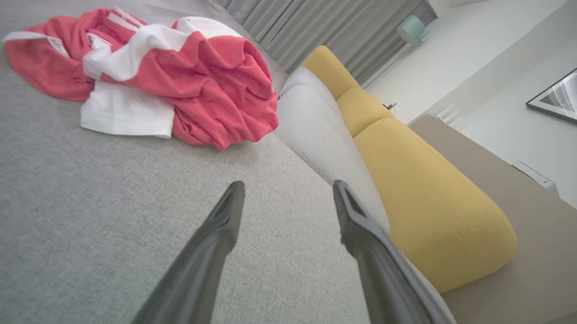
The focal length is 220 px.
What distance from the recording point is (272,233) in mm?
250

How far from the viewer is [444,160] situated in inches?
39.80

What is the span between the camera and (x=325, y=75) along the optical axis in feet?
8.901

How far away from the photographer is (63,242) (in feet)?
0.410

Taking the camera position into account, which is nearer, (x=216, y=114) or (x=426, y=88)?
(x=216, y=114)

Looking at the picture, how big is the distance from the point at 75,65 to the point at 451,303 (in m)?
1.214

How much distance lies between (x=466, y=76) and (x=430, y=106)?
0.344m

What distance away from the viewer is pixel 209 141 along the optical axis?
0.812 ft

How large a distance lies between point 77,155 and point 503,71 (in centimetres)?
244.6

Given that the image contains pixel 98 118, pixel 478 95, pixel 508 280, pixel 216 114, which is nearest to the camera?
pixel 98 118

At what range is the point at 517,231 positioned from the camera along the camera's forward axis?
82.7cm

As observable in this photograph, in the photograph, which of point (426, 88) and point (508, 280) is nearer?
point (508, 280)

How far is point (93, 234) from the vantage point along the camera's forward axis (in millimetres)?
138

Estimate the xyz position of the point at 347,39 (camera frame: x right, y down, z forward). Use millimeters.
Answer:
(900, -2008, 3291)

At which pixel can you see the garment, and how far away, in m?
[180,76], 0.212 m

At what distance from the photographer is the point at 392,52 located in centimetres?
335.2

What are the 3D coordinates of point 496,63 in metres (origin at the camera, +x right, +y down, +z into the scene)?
(1.588, -0.824, 1.590)

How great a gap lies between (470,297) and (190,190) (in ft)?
3.587
